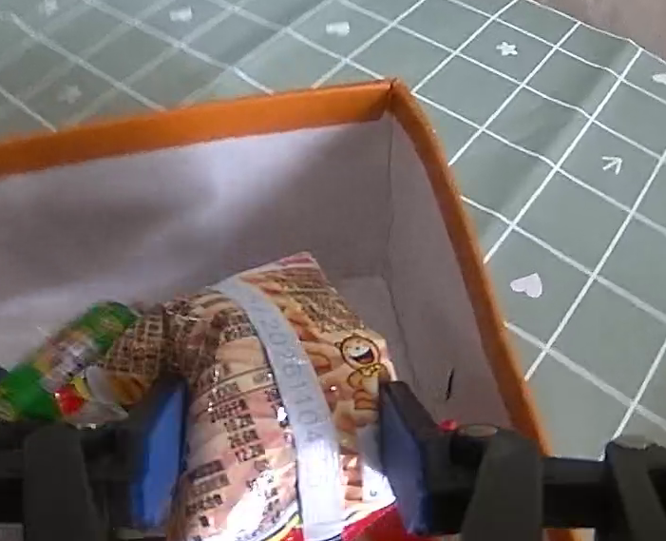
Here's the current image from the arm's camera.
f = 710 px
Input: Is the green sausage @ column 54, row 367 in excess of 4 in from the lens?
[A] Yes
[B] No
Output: [A] Yes
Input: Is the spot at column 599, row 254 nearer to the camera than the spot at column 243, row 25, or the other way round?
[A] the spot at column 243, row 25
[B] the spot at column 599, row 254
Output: [B] the spot at column 599, row 254
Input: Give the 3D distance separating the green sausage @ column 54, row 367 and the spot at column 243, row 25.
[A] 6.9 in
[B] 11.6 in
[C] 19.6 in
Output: [B] 11.6 in
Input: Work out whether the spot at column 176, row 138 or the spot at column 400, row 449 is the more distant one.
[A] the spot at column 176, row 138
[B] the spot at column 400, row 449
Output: [A] the spot at column 176, row 138
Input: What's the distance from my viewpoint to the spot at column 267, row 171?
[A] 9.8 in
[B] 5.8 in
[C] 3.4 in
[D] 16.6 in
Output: [A] 9.8 in
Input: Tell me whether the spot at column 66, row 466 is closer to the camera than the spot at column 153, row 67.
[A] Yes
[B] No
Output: [A] Yes
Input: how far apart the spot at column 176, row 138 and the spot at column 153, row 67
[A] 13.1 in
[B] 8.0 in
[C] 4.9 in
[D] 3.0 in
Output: [B] 8.0 in
